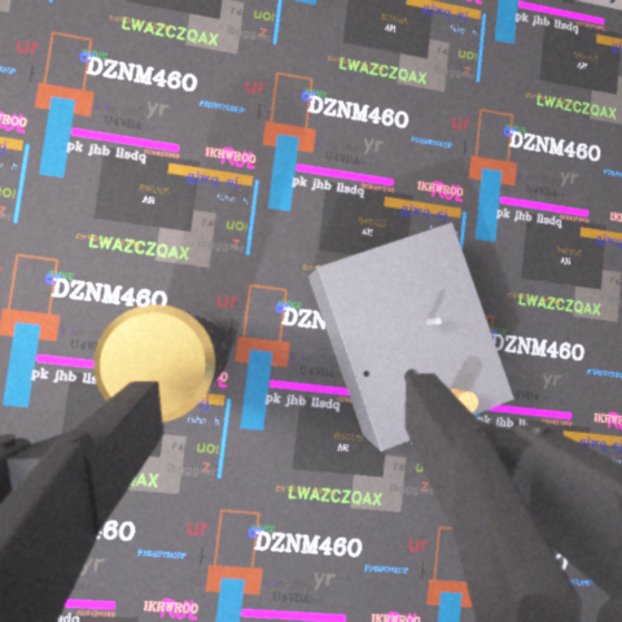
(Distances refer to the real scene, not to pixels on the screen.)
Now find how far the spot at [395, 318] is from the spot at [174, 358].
~153 mm
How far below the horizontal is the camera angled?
~82 degrees
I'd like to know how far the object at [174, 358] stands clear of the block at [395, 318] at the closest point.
~72 mm
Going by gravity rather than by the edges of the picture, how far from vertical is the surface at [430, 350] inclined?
~90 degrees
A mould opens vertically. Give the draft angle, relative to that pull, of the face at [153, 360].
~90 degrees
